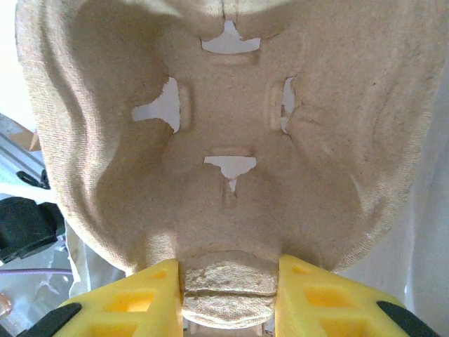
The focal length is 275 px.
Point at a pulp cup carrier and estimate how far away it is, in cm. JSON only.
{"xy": [225, 140], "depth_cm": 11.8}
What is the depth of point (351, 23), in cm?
7.5
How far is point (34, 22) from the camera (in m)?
0.063
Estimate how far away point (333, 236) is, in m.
0.089
